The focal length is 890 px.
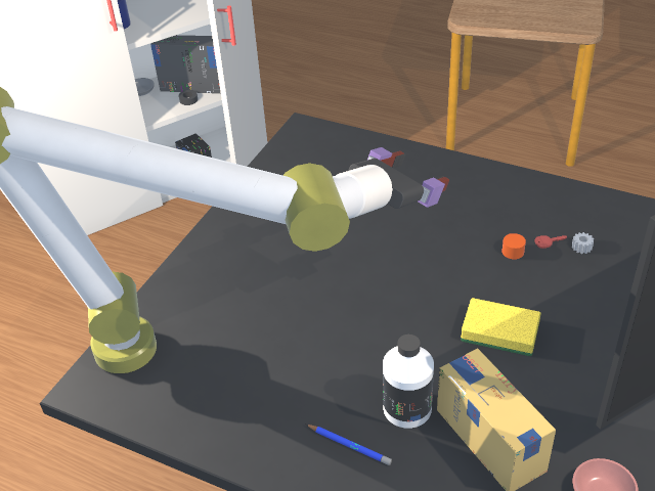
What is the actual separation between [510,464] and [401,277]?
1.409ft

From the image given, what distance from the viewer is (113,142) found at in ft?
3.49

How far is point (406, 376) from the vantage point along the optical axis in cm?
119.9

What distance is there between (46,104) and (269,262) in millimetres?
1117

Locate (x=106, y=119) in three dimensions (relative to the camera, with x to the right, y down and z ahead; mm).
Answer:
(-612, -351, 2476)

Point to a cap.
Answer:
(514, 246)

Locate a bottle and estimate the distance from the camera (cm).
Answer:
[407,383], 120.0 cm

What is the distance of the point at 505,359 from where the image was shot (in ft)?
4.43

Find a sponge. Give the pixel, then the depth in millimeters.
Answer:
[500, 326], 1362 millimeters

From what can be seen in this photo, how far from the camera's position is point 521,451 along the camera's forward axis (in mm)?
1124

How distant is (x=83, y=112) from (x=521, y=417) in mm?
1671

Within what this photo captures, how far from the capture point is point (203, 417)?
51.07 inches

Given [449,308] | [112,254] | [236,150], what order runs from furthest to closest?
[112,254] → [236,150] → [449,308]

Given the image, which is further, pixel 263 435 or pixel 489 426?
pixel 263 435

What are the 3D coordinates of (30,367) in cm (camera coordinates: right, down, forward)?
(-76.7, 31.5, 230.0)

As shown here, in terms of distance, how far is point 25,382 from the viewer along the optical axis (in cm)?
226.6

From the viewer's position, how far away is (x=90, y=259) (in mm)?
1238

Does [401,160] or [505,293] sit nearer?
[401,160]

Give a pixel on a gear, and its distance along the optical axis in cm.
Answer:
(582,242), 150.5 cm

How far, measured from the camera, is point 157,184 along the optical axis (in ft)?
3.51

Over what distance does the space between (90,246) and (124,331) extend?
151 mm
